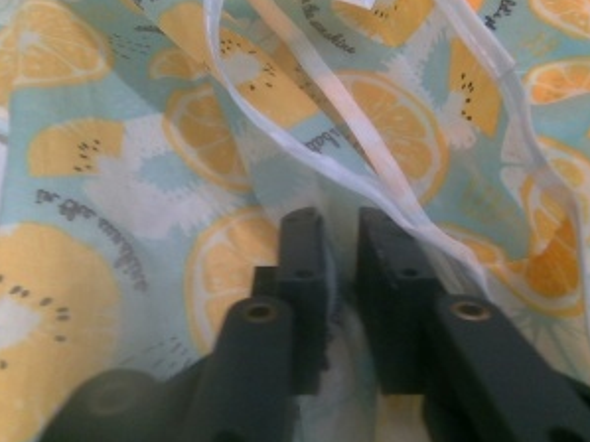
1. In this picture, how far from the camera is the white handle strap @ x=395, y=192? A rough figure will do. Tell me briefly.
Roughly 0.10 m from the viewpoint.
2. Tell me whether point x=446, y=300 is closer to the camera than point x=466, y=62.
yes
3. Distance of point x=135, y=231 from the lens? A rough figure will do. Tell me briefly.
About 0.09 m.
4. What's the camera depth reading for point x=107, y=196? A rough figure will do. Answer in a sentence.
I'd say 0.09 m.
5. Camera distance of point x=77, y=180? A rough figure will do. Tell me briefly.
Roughly 0.09 m from the viewpoint.
6. what's the real distance point x=135, y=231 to the white handle strap @ x=395, y=192
A rough figure will do. Tell me briefly.
Looks like 0.06 m.
7. Find the depth of point x=275, y=241. A rough figure will do. Answer in a sentence.
It's about 0.09 m away.
8. How far is point x=537, y=241 from where the picture was taken? A rough figure will do. Answer in a sentence.
It's 0.09 m away.
